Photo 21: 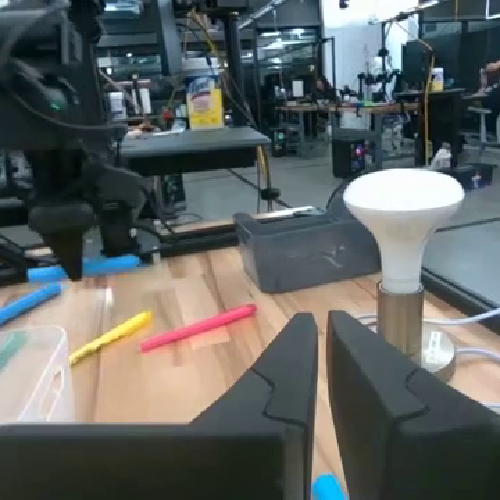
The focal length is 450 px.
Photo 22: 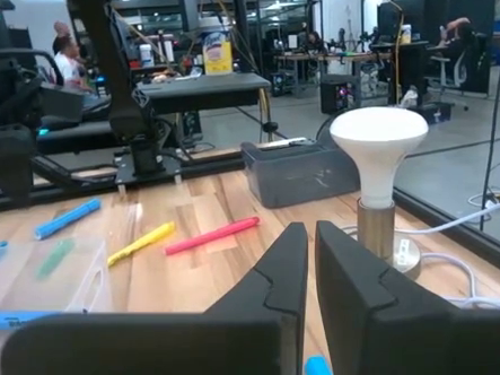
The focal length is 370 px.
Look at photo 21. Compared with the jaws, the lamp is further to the right in the image.
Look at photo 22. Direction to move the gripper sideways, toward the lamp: right.
